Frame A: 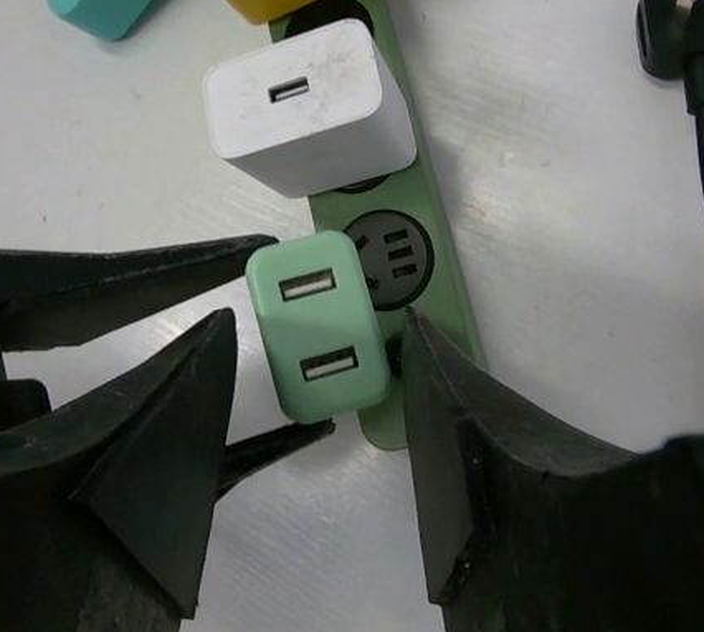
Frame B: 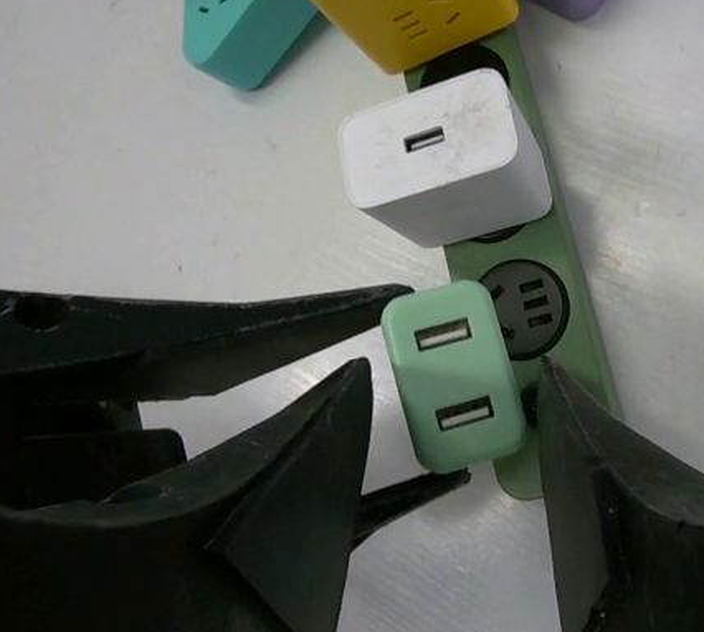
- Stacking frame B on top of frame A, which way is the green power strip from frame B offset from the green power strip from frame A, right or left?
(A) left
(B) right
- B
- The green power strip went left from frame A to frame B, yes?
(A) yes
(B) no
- B
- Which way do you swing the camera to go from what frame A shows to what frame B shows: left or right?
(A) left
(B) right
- A
